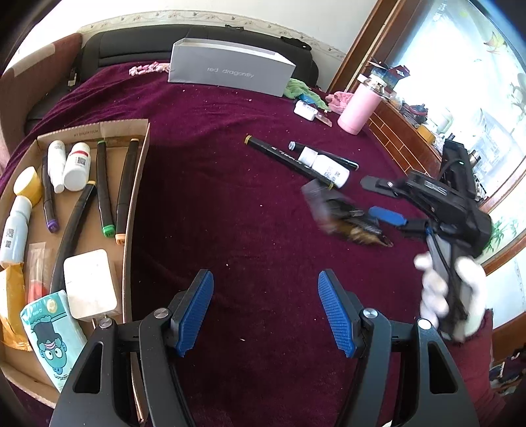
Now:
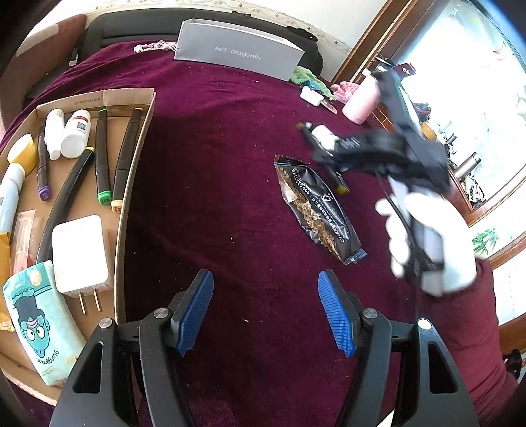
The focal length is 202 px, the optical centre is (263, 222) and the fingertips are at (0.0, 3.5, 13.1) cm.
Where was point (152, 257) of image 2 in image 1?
[154, 285]
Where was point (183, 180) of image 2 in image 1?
[180, 211]
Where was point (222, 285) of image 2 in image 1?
[217, 307]
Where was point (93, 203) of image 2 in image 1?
[98, 236]
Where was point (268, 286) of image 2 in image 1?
[261, 308]
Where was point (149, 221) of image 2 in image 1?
[150, 253]
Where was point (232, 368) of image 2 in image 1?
[228, 379]
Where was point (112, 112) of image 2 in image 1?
[111, 143]
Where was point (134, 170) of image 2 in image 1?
[134, 204]
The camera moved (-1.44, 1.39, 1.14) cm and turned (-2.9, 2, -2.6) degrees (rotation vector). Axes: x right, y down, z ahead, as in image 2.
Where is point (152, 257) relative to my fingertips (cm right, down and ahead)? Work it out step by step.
In image 1: (154, 285)
Lens distortion: too large to triangulate
Depth ≈ 13.0 cm
Right of the camera ≈ -8.2 cm
Down from the camera ≈ 2.6 cm
Offset = (right, down, depth) - fingertips = (-8.2, 2.6, 13.0) - (0.0, 3.5, 13.1) = (-8.2, -0.9, -0.1) cm
Would the fingertips close on that exact spot? no
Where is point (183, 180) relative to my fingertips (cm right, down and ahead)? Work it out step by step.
In image 1: (180, 211)
Lens distortion: too large to triangulate
Depth ≈ 17.3 cm
Right of the camera ≈ -7.4 cm
Down from the camera ≈ -3.9 cm
Offset = (right, down, depth) - fingertips = (-7.4, -3.9, 17.3) - (0.0, 3.5, 13.1) = (-7.4, -7.4, 4.2) cm
Would the fingertips close on that exact spot? no
